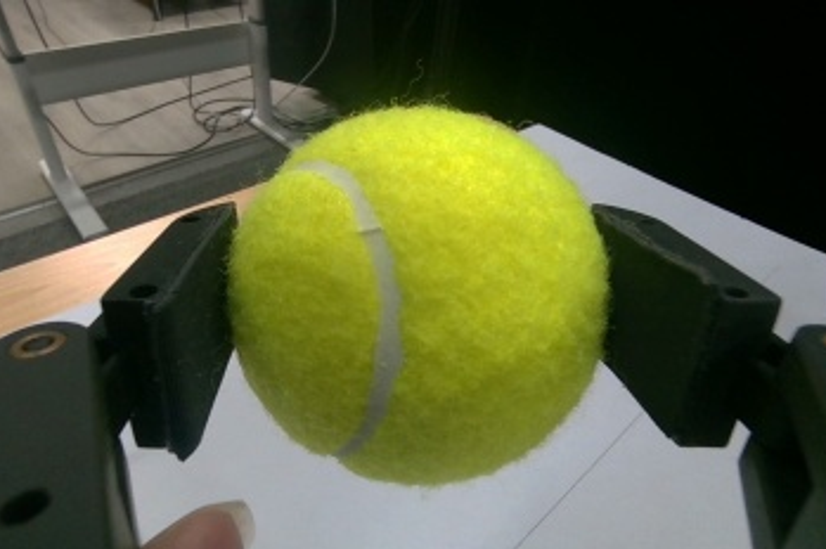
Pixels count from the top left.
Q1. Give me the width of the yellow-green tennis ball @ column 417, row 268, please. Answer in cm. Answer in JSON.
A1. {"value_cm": 7.0}

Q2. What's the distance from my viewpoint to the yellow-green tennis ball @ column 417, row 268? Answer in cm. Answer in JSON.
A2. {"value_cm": 8.1}

